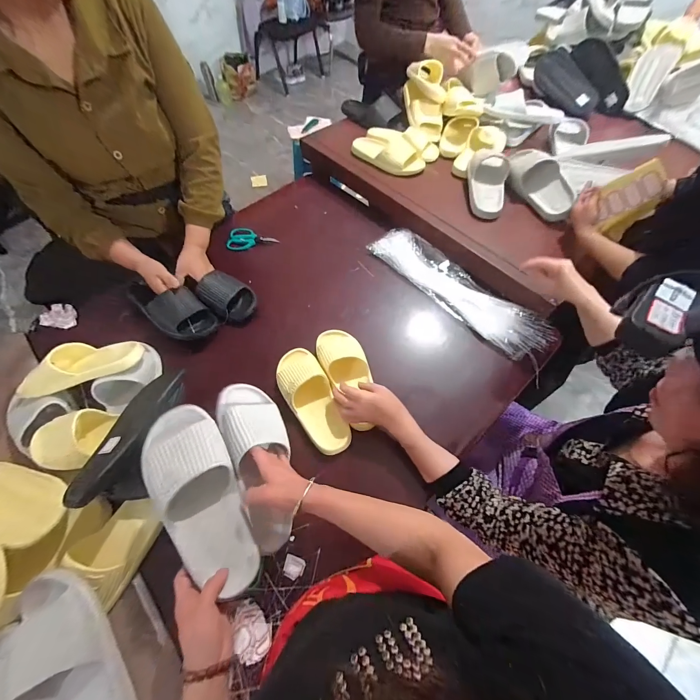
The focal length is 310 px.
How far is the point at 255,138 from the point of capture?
2.20m

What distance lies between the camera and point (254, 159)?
2246mm

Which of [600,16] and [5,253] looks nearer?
[600,16]

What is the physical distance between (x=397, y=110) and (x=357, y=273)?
2.129 feet

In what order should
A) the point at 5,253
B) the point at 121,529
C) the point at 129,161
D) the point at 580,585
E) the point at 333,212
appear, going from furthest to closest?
the point at 5,253 → the point at 333,212 → the point at 129,161 → the point at 121,529 → the point at 580,585

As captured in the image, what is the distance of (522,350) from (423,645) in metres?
0.65

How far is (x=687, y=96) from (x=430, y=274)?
1.28m

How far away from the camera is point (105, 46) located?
1.773 feet

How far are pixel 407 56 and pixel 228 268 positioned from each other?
3.076 feet

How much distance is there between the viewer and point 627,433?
1.526 feet

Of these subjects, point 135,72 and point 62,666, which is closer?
point 62,666

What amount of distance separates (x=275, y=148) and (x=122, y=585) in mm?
2569

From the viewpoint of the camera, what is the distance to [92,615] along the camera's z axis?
449 mm

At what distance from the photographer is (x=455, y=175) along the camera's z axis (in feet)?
3.05

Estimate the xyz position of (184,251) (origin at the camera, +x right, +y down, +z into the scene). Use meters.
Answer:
(-0.395, -0.236, 0.732)

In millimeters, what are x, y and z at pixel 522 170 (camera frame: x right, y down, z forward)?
(470, -490, 835)

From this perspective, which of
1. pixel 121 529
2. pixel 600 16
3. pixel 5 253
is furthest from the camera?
pixel 5 253

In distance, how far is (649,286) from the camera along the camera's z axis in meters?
0.32

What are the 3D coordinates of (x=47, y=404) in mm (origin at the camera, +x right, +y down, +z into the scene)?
(-590, 107, 598)

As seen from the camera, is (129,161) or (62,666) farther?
(129,161)

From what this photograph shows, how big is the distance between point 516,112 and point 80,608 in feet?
5.02

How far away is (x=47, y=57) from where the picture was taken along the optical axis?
1.720ft

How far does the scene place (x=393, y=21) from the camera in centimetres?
103.0
